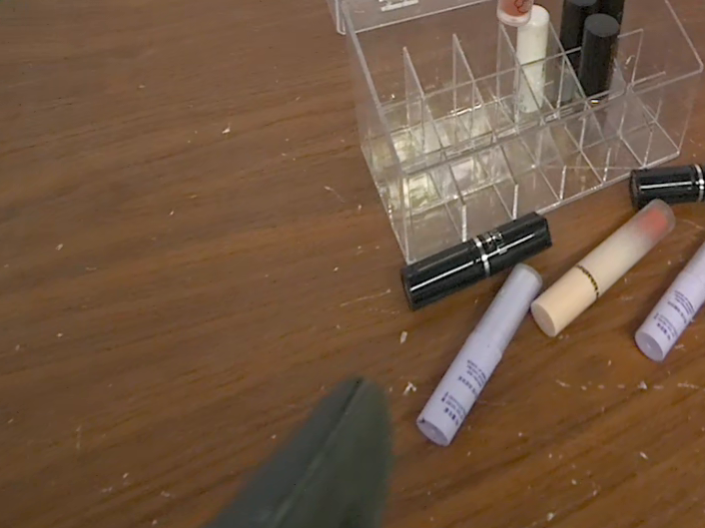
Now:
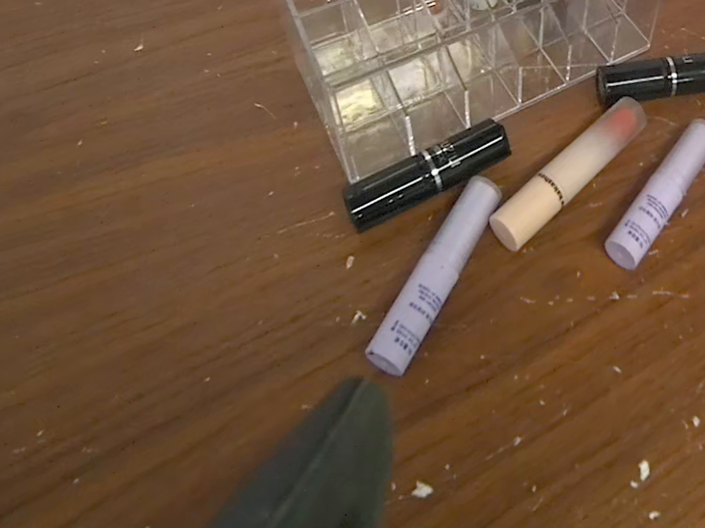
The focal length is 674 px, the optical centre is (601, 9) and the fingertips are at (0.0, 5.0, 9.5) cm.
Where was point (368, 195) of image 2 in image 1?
[424, 275]
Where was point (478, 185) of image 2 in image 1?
[522, 272]
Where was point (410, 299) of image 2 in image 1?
[459, 373]
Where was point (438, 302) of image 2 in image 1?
[483, 379]
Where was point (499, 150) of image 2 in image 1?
[542, 241]
